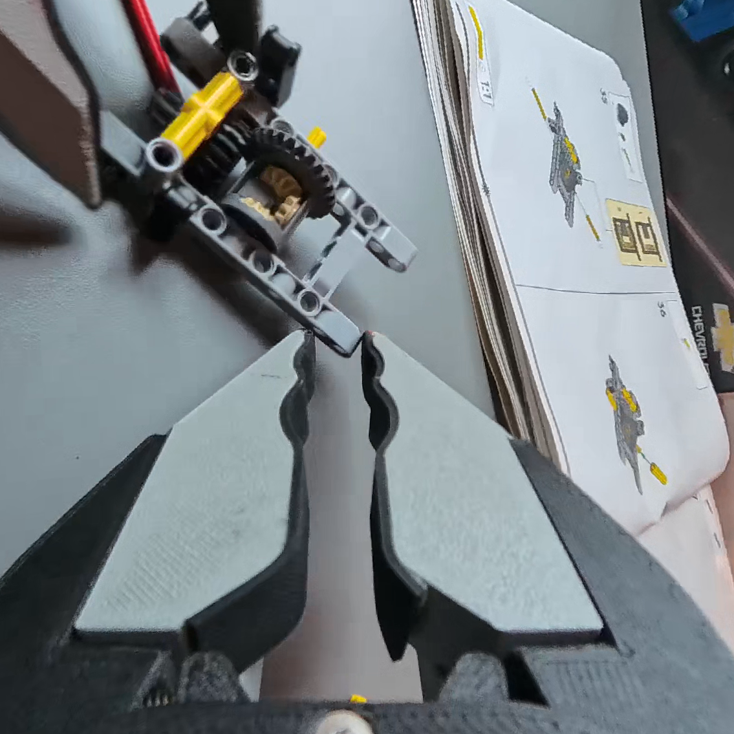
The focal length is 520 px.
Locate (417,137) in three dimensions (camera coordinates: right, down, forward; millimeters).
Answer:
(19, -88, 207)

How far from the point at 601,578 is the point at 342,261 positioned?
104 mm

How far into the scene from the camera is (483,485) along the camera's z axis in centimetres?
8.6

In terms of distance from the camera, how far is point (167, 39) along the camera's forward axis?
4.99 inches

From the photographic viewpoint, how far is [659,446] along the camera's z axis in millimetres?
274

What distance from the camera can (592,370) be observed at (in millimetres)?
249

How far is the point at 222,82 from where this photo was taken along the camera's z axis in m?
0.125

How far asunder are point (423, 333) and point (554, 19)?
226 millimetres

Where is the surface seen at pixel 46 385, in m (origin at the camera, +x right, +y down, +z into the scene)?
(-0.070, 0.004, 0.109)

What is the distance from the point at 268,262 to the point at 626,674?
0.375ft

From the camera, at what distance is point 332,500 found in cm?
15.2

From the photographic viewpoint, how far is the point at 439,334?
0.643 feet

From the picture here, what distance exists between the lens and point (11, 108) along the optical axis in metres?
0.087

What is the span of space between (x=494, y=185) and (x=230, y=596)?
20.4cm

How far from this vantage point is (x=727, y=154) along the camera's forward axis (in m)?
0.346

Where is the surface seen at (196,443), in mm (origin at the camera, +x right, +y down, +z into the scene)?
(-31, 14, 92)
